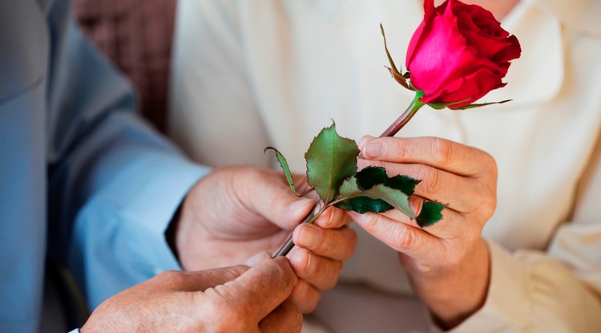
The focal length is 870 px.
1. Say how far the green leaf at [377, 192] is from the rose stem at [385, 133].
5.3 centimeters
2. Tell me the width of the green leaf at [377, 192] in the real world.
2.8 centimeters
